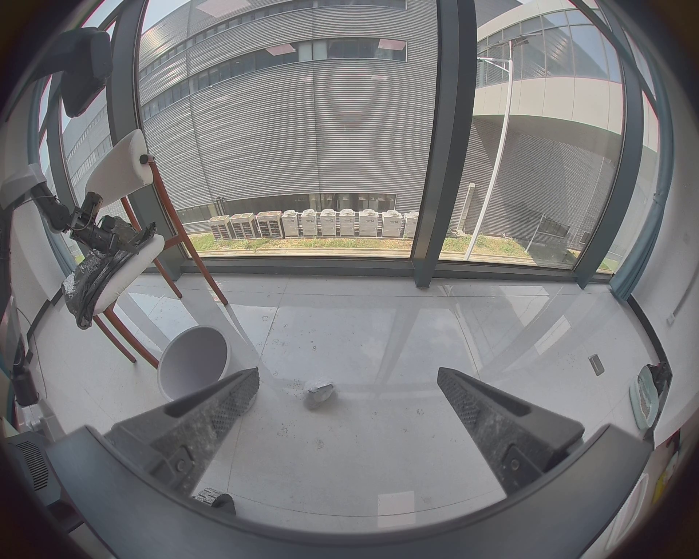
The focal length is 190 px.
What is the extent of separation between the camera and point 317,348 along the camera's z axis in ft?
2.190

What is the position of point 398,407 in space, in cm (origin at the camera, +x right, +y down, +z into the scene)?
(15.4, 38.8, 50.8)

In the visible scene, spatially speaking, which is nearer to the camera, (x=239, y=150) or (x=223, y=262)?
(x=239, y=150)

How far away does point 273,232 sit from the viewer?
92.2cm

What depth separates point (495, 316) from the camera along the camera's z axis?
0.756m

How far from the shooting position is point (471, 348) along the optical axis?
2.113 feet

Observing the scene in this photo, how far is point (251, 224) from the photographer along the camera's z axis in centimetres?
89.4

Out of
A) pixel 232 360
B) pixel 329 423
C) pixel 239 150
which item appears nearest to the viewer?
pixel 232 360

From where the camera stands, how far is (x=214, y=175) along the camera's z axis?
0.722 metres

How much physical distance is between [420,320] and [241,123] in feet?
3.692

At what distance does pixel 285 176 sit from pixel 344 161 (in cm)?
26.7

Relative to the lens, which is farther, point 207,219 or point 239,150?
point 207,219

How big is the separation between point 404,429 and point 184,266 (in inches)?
55.51

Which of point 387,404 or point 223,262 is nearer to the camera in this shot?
point 387,404

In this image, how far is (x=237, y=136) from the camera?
24.33 inches

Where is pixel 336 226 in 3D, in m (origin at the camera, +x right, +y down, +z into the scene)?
(-0.057, -0.260, 0.894)

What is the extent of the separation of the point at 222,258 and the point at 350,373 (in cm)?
98.0

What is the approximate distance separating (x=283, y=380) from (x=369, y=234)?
0.729 meters

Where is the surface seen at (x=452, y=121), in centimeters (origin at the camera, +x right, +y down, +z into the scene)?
(33.5, -51.0, 44.5)

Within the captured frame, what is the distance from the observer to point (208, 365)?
0.491 meters

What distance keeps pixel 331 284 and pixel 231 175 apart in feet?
2.332

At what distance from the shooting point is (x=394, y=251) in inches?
38.00

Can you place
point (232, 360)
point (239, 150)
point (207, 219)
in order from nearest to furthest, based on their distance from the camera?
point (232, 360) → point (239, 150) → point (207, 219)
